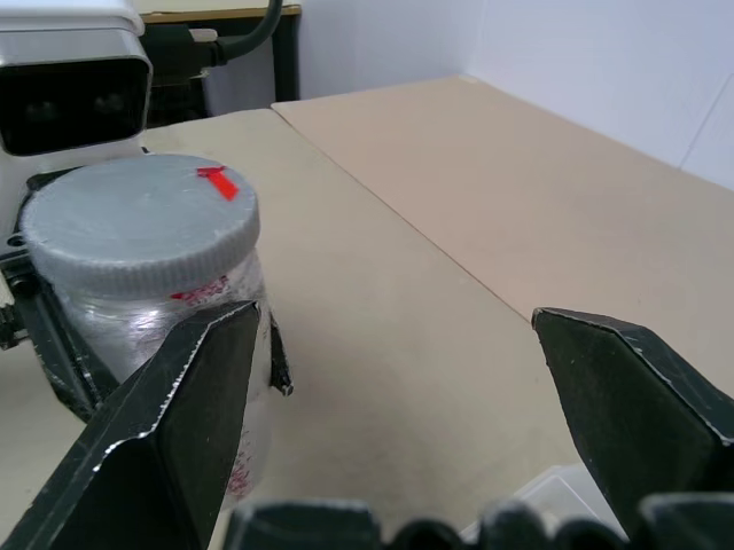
lens-to-point [377, 332] distance: 32.1 centimetres.
camera range to point [115, 170]: 11.2 centimetres.
estimated depth of point [440, 490]: 23.1 centimetres.
point [320, 150] vs point [244, 353] farther: Point [320, 150].
